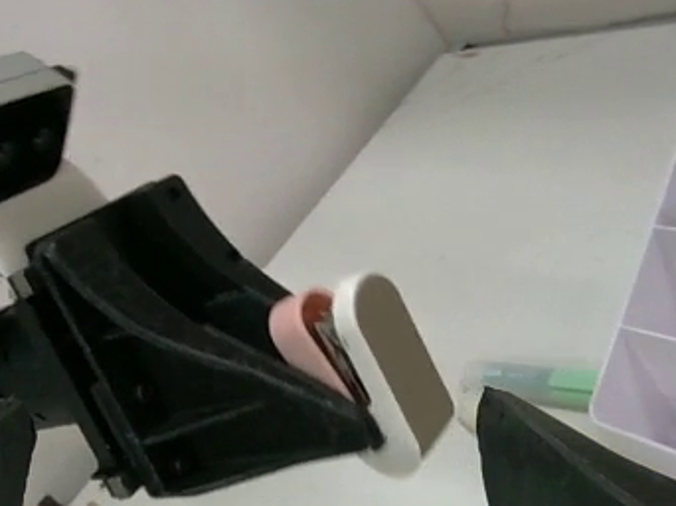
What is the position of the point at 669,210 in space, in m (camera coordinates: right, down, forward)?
(0.171, -0.021, 0.419)

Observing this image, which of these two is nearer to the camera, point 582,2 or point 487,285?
point 487,285

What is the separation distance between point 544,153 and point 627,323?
0.33 metres

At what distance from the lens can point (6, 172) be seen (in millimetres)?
254

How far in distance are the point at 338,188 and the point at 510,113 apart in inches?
8.32

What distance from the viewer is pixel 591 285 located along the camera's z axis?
57.3cm

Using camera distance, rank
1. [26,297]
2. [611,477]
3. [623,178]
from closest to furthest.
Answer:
[611,477] < [26,297] < [623,178]

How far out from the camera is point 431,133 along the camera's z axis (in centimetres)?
86.7

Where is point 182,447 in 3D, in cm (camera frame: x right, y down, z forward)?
(-5.4, 6.8, 26.5)

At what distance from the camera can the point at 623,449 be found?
15.93 inches

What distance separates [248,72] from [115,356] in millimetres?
680

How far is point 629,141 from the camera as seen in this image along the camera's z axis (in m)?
0.66

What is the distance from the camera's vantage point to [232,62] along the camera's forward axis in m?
0.88

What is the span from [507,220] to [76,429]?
19.69 inches

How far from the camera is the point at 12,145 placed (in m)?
0.25

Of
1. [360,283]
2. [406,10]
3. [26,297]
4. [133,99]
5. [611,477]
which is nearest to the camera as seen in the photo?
[611,477]

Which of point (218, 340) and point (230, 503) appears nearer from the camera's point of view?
point (218, 340)

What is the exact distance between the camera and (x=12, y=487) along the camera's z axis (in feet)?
0.43

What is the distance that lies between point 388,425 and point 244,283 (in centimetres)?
7.6

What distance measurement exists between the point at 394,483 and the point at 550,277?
0.20 m

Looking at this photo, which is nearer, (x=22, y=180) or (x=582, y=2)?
(x=22, y=180)

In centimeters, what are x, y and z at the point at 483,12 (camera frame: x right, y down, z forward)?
(16.8, -27.9, 95.0)

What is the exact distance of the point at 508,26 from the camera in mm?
939
